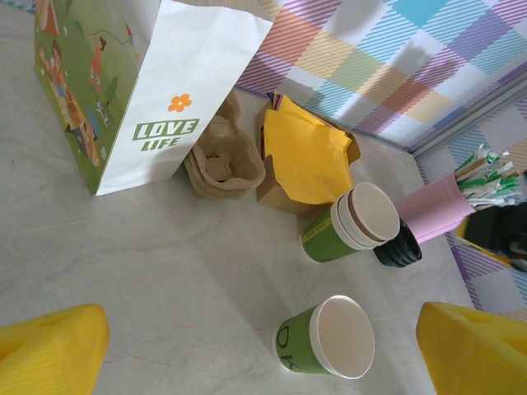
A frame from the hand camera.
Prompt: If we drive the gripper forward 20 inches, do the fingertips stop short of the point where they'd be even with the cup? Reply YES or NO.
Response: NO.

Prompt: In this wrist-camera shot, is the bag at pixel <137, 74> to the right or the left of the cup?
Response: left

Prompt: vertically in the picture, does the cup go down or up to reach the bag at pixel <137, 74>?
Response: up

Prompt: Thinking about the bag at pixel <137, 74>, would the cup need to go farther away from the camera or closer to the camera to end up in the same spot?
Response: closer

